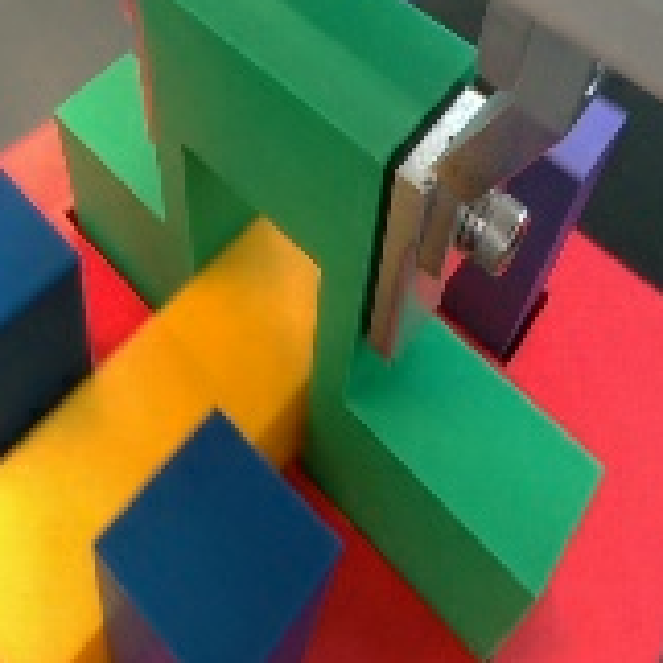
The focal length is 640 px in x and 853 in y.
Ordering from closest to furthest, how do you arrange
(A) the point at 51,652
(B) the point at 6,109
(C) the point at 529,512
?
(A) the point at 51,652 < (C) the point at 529,512 < (B) the point at 6,109

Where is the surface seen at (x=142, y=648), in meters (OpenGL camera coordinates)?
(-0.032, -0.041, -0.106)

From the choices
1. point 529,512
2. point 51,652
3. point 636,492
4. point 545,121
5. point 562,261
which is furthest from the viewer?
point 562,261

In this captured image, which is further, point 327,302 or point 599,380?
point 599,380

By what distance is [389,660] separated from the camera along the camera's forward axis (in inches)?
6.21

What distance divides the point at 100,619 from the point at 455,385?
0.088 metres

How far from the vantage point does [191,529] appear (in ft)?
0.345

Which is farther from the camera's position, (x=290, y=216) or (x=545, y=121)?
(x=290, y=216)

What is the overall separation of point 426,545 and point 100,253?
0.128 metres

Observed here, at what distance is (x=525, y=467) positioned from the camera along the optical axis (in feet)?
0.484

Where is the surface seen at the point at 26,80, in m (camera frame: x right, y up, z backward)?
(-0.159, 0.099, -0.318)

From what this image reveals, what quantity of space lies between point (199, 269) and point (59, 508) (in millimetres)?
63

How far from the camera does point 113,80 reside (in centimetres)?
19.1

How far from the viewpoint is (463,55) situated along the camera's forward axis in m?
0.121

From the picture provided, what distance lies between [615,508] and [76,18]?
32.5 centimetres

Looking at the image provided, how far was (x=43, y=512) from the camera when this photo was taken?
12.9 centimetres

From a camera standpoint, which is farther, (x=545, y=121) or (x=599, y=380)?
(x=599, y=380)

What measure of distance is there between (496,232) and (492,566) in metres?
0.056

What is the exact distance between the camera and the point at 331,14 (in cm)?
12.4

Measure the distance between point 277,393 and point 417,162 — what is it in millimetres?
62

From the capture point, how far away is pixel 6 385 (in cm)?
12.8

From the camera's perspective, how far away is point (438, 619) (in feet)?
0.544

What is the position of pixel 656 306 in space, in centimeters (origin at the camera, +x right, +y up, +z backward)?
(11.2, 0.6, -23.8)
